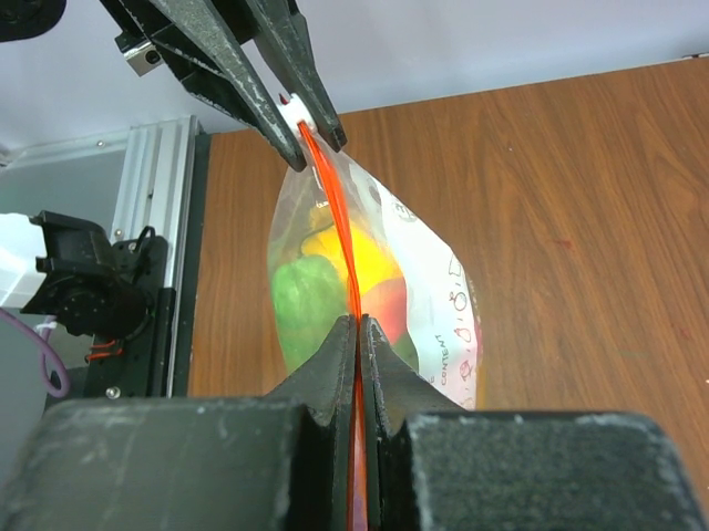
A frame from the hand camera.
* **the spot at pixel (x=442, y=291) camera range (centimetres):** 18.4
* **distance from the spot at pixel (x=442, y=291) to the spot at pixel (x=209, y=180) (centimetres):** 46.2
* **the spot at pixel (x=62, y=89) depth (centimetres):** 55.2
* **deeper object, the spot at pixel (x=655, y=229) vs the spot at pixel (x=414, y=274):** spot at pixel (x=655, y=229)
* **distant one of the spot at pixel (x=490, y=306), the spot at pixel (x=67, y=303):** spot at pixel (x=490, y=306)
